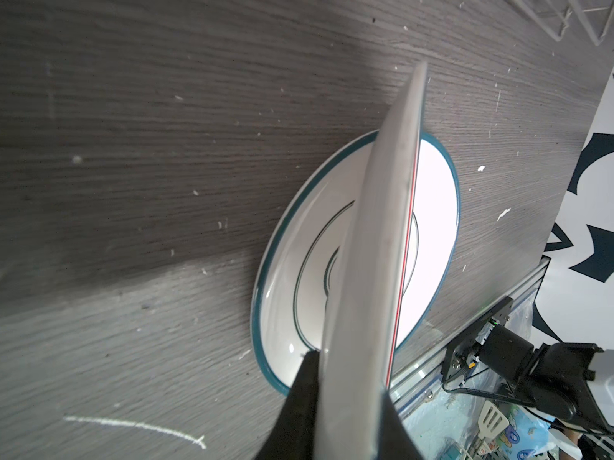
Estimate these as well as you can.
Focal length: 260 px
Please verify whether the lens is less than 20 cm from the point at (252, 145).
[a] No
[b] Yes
[b]
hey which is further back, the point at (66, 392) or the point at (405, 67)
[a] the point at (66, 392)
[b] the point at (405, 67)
[b]
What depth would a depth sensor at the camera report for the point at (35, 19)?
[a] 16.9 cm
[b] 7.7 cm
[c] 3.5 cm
[b]
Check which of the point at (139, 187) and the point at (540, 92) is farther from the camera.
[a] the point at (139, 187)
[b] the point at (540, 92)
[b]
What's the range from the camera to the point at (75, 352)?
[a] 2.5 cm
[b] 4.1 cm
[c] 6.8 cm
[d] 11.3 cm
[d]
